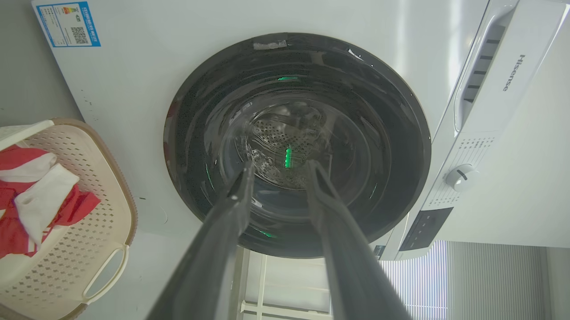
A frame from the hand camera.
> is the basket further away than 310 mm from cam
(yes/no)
Yes
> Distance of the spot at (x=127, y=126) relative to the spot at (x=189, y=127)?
~173 mm
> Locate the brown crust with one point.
This image doesn't seem to have a brown crust in it.
